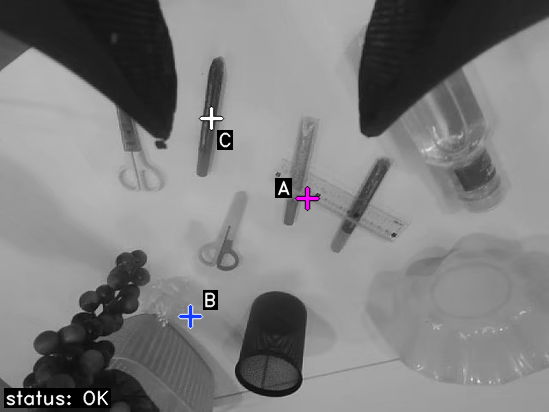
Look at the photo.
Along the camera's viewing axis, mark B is 0.625 metres out.
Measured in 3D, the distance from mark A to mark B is 0.275 metres.
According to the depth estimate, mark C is 0.435 metres from the camera.
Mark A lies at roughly 0.481 metres from the camera.
